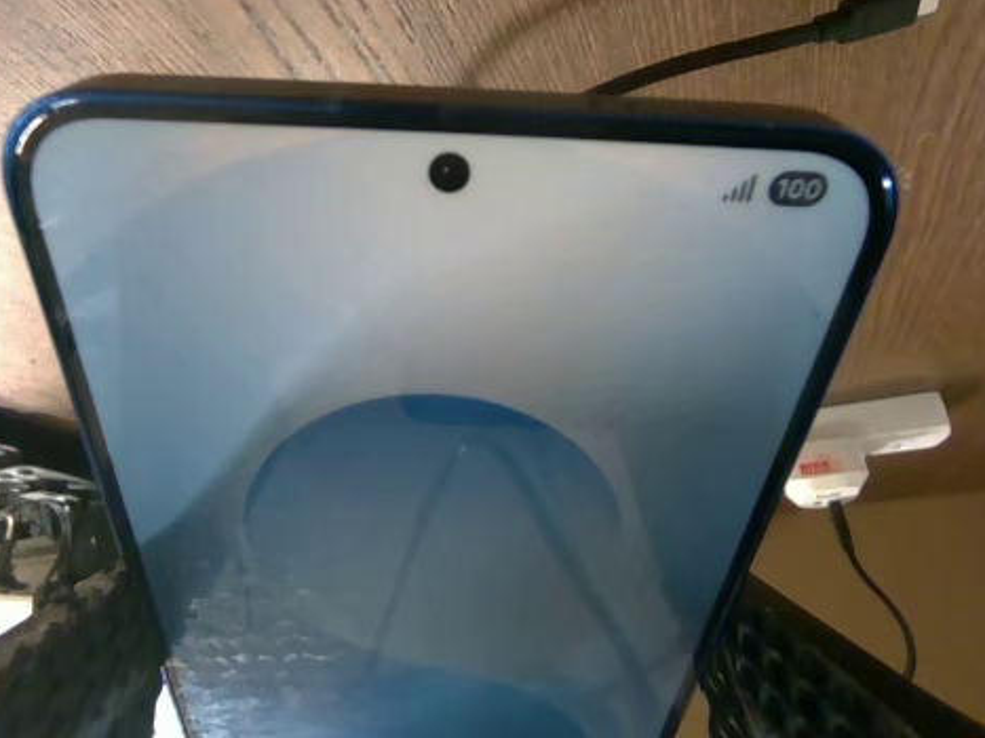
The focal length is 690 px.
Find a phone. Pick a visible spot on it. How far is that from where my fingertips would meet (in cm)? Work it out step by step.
Where the fingertips would meet: pixel (439, 602), depth ≈ 9.5 cm
Phone: pixel (452, 317), depth ≈ 6.4 cm
Forward = object depth - fingertip depth = 6.4 - 9.5 = -3.1 cm
Right of the fingertips ≈ 0.1 cm
Down from the fingertips ≈ -3.8 cm
Distance = √(forward² + right² + down²) = √((-3.1)² + 0.1² + (-3.8)²) = 4.9 cm
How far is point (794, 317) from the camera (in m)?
0.063
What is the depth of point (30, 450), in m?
0.468
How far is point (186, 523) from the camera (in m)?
0.079
